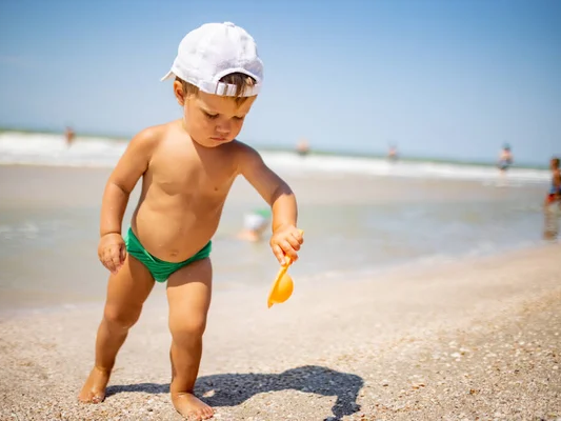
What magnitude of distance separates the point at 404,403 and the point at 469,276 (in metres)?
2.84

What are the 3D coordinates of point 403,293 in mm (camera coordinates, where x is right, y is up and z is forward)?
(1034, -694, 4317)

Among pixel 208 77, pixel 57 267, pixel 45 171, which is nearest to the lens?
pixel 208 77

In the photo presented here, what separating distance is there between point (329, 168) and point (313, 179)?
8.64m

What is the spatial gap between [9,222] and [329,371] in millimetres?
4969

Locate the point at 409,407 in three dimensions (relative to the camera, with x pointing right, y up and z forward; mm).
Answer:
(576, -878, 2288)

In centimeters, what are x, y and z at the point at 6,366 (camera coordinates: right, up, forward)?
(-151, -86, 281)

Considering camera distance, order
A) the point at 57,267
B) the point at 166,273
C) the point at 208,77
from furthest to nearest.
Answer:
the point at 57,267
the point at 166,273
the point at 208,77

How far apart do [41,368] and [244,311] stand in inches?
62.9

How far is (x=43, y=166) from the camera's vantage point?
44.6 feet

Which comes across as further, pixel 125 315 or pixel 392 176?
pixel 392 176

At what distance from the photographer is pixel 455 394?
2363mm

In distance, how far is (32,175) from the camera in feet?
36.7

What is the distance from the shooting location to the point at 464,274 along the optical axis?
504 centimetres

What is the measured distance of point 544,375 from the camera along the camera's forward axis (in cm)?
242

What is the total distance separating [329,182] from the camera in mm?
16285

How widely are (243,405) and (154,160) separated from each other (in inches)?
49.8

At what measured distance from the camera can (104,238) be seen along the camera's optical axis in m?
2.38

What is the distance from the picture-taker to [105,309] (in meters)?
2.61

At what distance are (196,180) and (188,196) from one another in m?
0.09

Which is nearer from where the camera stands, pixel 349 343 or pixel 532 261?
pixel 349 343

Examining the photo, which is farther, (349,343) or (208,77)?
(349,343)

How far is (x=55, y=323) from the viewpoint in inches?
138
